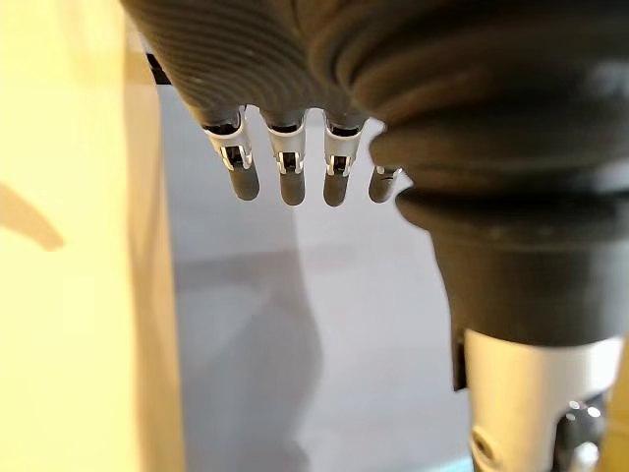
> Tell which is farther away: the ribbed cover located at [246, 49] or point [27, 443]. Tell me briefly.
point [27, 443]
> is point [566, 240] behind point [56, 263] depth-wise
No.
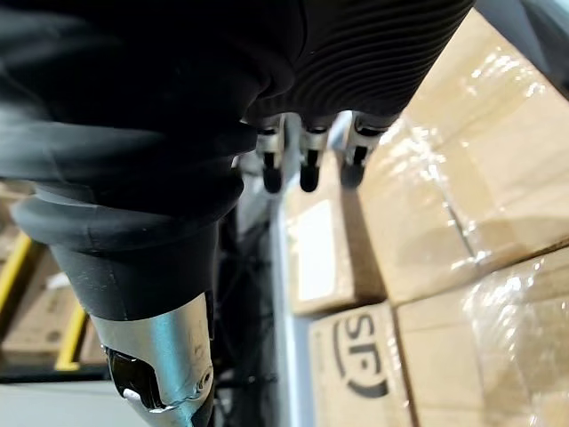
> Tell which is farther away: point [311, 128] or point [354, 22]. Tell me briefly.
point [311, 128]
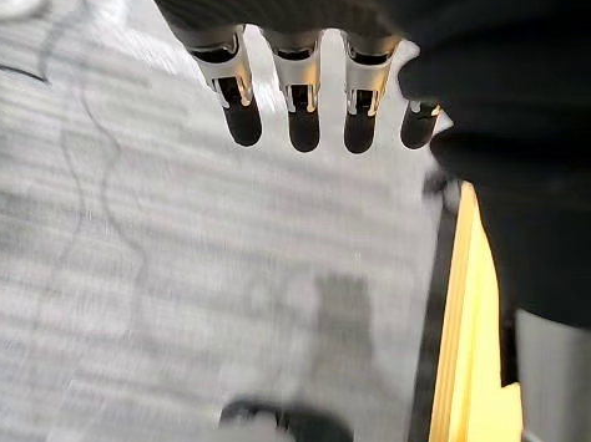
> Tell which is farther away: point [18, 151] or point [134, 385]. Tell me briefly.
point [18, 151]
